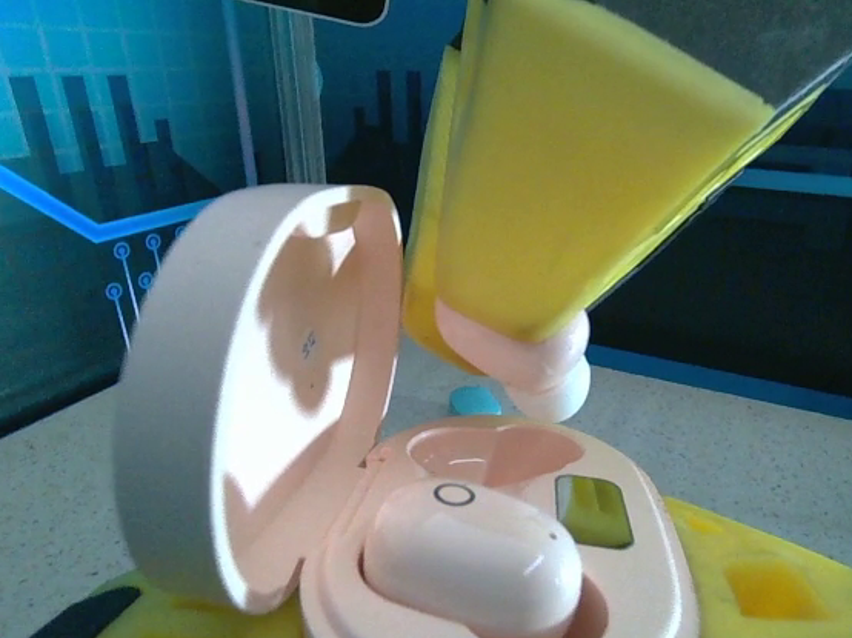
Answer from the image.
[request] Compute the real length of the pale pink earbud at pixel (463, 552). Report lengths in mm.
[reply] roughly 20 mm
